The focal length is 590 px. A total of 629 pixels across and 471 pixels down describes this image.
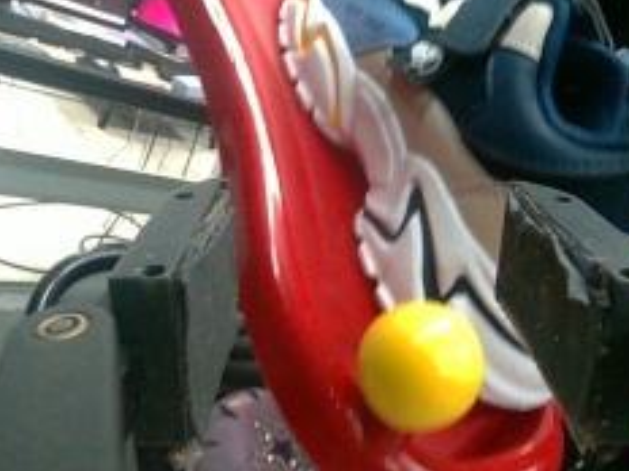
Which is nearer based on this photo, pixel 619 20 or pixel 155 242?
pixel 155 242

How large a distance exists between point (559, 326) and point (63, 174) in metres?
1.828

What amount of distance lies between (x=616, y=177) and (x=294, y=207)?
0.098m

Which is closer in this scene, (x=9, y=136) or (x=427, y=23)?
(x=427, y=23)

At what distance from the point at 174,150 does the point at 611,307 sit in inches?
100.93

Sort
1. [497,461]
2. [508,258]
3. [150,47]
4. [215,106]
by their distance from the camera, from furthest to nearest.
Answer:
[150,47], [215,106], [497,461], [508,258]

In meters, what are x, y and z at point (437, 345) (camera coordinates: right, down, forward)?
(0.029, 0.026, 0.139)

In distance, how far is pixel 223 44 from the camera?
21.8 cm

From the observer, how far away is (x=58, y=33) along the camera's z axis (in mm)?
1452

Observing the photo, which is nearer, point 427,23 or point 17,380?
point 17,380

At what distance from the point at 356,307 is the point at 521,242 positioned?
98 millimetres

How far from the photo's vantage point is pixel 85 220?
225.8 cm

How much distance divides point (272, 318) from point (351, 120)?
0.093m

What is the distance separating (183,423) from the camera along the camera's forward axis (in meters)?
0.086

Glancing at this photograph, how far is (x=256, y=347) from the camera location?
16.6 cm

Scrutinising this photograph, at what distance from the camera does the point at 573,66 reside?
7.44 inches

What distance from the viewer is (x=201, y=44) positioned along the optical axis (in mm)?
221

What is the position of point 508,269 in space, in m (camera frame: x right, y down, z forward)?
(0.036, 0.006, 0.109)

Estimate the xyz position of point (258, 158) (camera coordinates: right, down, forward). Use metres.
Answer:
(-0.018, -0.025, 0.192)

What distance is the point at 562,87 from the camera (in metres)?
0.190

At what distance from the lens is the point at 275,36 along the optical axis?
256 millimetres

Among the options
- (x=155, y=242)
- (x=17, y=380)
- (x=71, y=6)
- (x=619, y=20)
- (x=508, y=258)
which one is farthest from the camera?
(x=71, y=6)

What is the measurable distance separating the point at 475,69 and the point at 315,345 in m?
0.102
